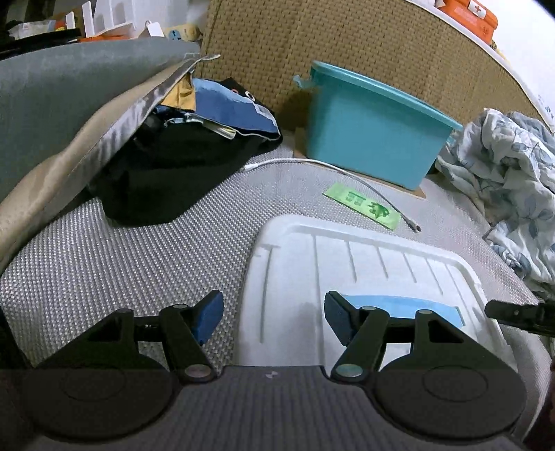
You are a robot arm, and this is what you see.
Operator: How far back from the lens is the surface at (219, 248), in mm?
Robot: 217
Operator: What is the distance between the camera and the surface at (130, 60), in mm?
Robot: 230
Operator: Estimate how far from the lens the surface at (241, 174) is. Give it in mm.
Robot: 327
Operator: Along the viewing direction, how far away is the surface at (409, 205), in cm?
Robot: 37.1
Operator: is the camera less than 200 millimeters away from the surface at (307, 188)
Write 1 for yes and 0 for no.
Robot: 0
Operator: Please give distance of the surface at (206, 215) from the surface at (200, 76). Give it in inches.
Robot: 16.5
